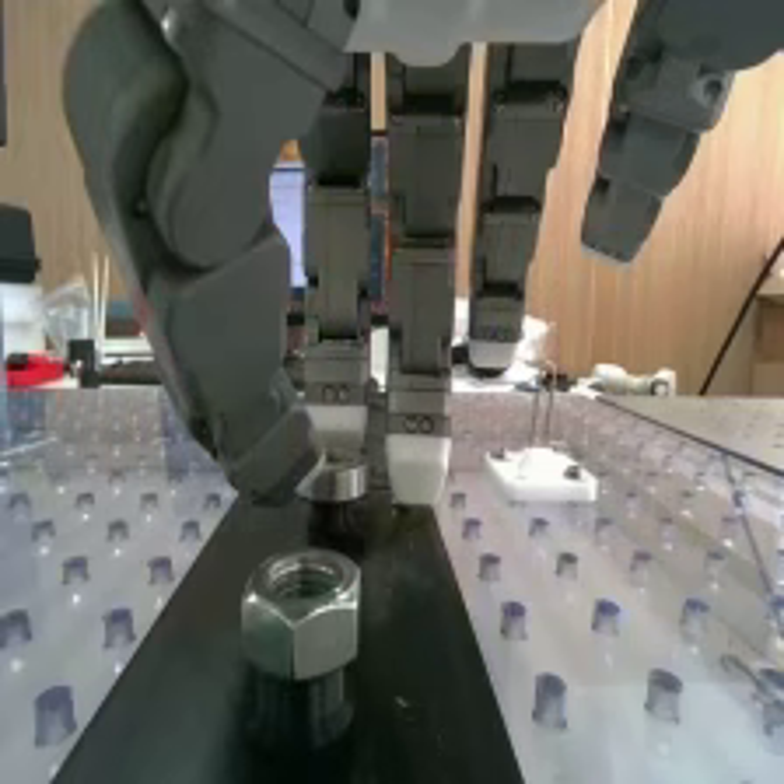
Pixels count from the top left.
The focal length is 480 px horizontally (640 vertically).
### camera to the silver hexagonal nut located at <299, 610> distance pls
Its depth is about 7.1 centimeters.

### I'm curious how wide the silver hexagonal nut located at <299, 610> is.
Around 1.8 centimeters, I'd say.

